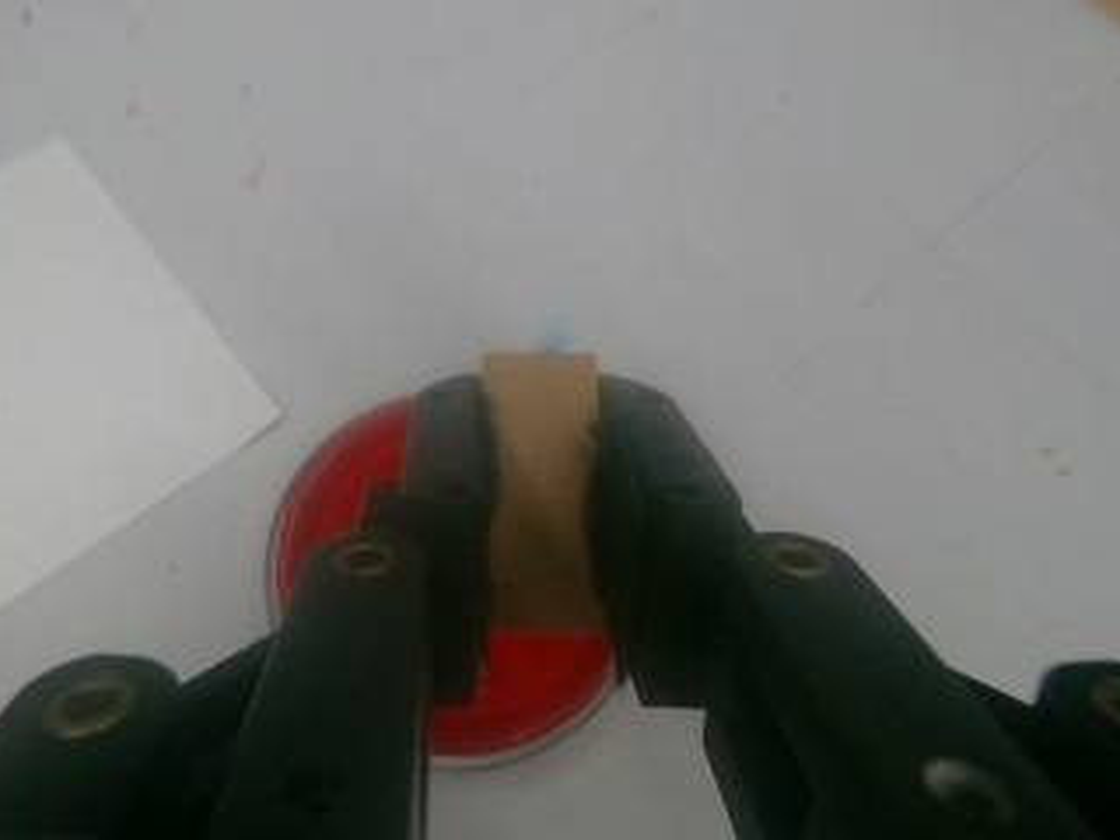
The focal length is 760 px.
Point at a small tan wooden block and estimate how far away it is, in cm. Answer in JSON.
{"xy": [540, 386], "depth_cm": 10.5}
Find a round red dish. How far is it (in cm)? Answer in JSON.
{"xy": [551, 670], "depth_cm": 15.1}
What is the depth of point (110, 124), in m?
0.214
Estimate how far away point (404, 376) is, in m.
0.191
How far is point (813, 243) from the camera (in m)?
0.224
